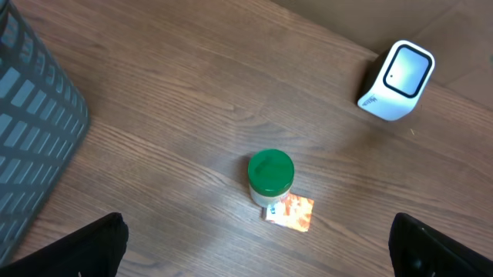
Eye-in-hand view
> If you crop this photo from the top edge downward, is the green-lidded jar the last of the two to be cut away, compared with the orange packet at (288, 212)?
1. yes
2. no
2.
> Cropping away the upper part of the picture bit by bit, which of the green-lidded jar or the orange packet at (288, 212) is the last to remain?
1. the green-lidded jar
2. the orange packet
2.
